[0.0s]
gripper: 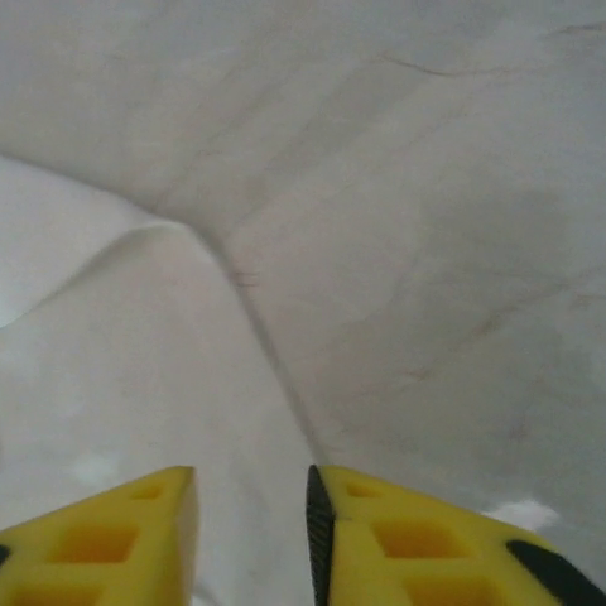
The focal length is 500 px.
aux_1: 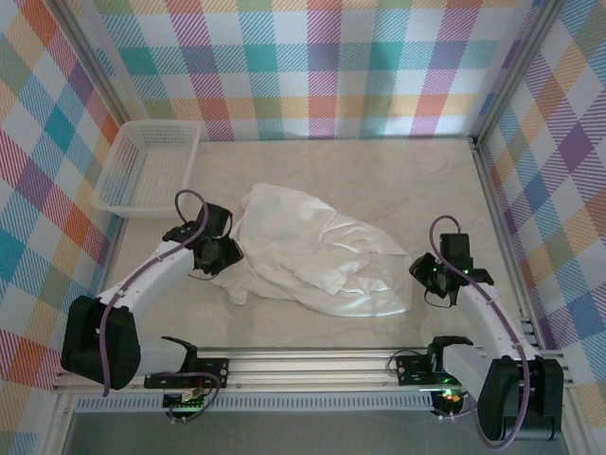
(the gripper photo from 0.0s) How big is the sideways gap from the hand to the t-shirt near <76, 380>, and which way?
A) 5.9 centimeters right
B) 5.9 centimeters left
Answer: B)
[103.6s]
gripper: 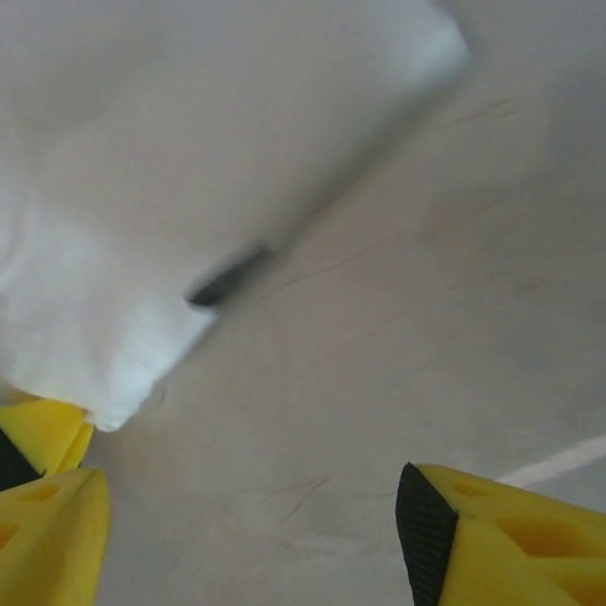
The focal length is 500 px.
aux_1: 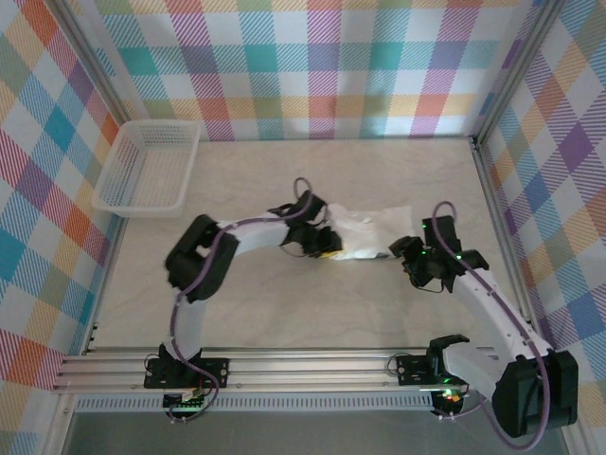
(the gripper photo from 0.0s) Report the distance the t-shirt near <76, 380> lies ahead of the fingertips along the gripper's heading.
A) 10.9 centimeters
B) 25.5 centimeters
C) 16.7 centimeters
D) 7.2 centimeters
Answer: D)
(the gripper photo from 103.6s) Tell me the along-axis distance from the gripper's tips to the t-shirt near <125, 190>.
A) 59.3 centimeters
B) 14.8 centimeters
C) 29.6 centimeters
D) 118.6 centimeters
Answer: B)
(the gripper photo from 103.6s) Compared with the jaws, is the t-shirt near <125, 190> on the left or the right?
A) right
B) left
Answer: B)
